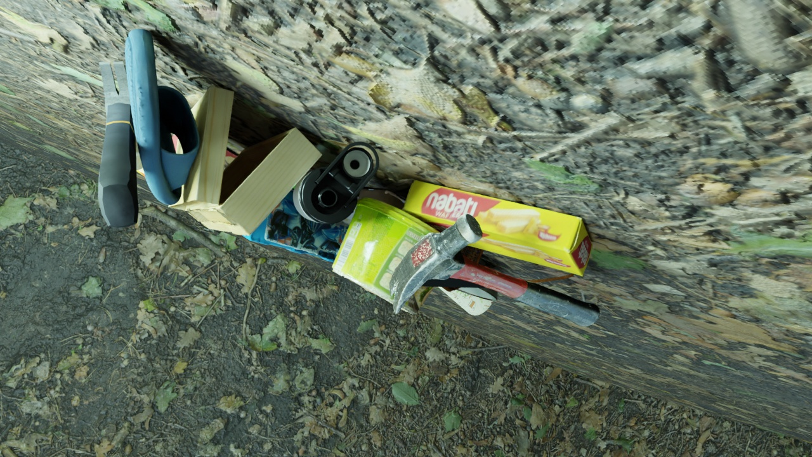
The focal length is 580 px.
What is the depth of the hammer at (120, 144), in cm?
59.5
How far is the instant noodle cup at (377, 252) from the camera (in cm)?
71.1
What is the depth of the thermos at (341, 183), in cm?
71.2
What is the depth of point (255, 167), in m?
0.650
